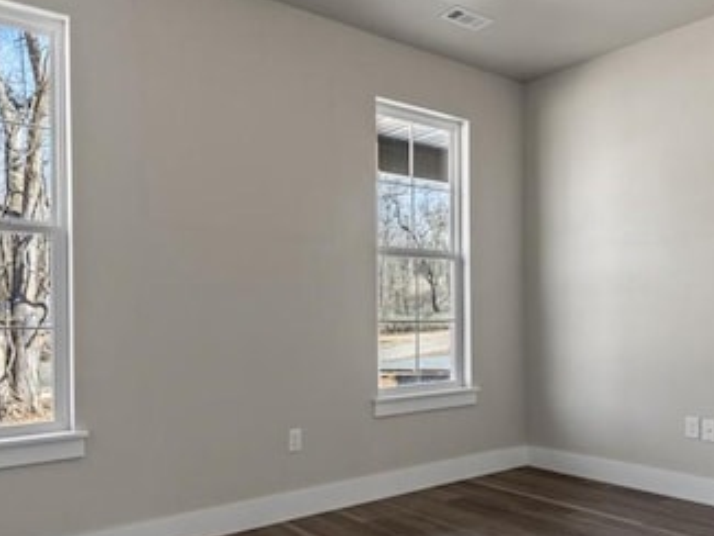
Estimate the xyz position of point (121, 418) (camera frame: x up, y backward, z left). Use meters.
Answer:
(-0.71, -3.10, 1.10)

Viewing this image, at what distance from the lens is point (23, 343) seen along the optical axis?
295 centimetres

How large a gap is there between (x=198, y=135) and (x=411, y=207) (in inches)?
61.6

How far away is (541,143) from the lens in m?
4.90

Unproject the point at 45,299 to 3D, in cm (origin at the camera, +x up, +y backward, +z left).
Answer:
(-15, -301, 140)

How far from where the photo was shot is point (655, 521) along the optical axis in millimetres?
3441

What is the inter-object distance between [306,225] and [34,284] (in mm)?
1442

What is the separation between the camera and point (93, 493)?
300 cm

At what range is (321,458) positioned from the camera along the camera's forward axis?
3763 millimetres

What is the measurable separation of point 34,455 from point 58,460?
106mm

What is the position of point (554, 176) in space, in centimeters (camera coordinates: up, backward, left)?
(65, -480, -144)

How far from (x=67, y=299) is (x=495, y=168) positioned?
10.1 ft

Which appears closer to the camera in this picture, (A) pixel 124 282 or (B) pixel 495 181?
(A) pixel 124 282

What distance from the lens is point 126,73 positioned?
324cm

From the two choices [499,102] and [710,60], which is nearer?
[710,60]

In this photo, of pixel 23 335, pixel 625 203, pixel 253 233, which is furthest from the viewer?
pixel 625 203

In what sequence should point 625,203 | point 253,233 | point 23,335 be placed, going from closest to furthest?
point 23,335, point 253,233, point 625,203

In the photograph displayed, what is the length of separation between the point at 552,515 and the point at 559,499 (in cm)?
33

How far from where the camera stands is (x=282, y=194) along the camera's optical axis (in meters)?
3.72

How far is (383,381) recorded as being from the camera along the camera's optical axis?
4167 mm

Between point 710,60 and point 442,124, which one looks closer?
point 710,60

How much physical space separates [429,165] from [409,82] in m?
0.57

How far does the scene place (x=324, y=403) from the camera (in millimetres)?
3806
